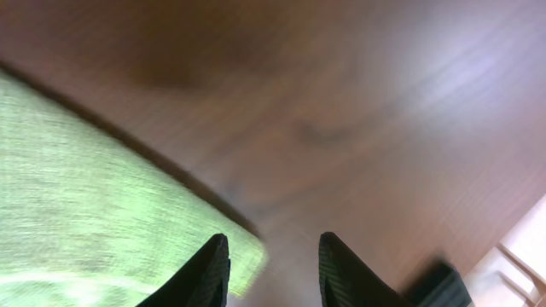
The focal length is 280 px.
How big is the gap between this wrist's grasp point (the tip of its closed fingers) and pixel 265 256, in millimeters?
114

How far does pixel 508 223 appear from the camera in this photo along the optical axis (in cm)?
28.7

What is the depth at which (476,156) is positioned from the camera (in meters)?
0.249

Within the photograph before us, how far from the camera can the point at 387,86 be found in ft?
0.664

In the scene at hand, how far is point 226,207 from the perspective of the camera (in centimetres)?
18.3

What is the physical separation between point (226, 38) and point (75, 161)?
10.8cm

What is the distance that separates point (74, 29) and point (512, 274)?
459 mm

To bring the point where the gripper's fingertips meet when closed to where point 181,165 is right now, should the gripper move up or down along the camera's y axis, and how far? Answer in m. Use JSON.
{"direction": "up", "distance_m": 0.027}

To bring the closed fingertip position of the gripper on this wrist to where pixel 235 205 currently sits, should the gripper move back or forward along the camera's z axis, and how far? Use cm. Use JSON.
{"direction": "forward", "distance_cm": 9.1}

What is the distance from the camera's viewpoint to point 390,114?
0.687 ft

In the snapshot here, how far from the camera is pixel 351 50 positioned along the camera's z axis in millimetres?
187

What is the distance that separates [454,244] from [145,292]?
276mm

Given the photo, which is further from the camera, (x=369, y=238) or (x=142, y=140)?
(x=369, y=238)

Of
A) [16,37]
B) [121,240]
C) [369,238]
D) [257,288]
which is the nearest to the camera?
[16,37]

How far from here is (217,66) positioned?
163 mm

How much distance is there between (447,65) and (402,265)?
0.177m

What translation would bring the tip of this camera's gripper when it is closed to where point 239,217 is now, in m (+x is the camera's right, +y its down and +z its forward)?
(-0.021, 0.010, 0.093)

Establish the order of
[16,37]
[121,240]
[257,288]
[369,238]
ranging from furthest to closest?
[369,238], [257,288], [121,240], [16,37]

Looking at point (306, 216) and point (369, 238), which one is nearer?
point (306, 216)

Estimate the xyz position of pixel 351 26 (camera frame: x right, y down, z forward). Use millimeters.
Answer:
(54, -84, 183)

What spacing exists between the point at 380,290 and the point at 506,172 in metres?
0.295

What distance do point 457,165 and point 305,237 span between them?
0.500ft

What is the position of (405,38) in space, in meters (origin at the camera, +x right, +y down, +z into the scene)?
(0.098, -0.082, 0.198)

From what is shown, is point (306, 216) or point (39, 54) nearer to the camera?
point (39, 54)

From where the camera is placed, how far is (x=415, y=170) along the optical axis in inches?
9.09

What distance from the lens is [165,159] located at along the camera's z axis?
0.164 m

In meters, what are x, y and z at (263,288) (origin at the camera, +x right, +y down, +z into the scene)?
(-0.005, 0.102, 0.206)
